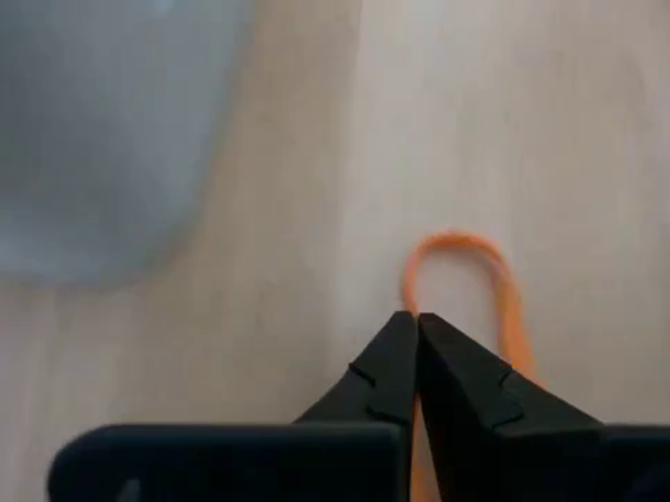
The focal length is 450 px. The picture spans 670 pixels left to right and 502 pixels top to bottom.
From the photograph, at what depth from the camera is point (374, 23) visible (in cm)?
13.7

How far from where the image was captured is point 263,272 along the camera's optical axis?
11.1 centimetres

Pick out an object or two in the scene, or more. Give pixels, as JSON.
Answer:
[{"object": "orange rubber band", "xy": [458, 301]}]

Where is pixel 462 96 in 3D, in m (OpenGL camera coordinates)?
(0.038, 0.045, -0.130)

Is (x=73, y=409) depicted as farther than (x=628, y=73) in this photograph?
No

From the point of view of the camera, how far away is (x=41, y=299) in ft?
0.352

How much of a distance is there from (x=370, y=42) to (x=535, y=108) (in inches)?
2.08

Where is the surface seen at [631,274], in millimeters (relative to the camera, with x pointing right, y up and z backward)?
(80, -6, -114)

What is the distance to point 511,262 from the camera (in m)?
0.114

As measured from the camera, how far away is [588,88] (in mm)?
133

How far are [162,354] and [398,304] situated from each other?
0.056m

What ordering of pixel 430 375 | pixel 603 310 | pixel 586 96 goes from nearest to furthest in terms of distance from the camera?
1. pixel 430 375
2. pixel 603 310
3. pixel 586 96

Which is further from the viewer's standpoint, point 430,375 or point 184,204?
point 184,204

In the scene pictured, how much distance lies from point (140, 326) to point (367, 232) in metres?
0.058

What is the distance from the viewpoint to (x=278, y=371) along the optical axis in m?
0.104

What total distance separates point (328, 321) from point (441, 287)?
0.029 meters

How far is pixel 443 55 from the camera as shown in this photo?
0.134 metres

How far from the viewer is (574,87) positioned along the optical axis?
0.133 meters
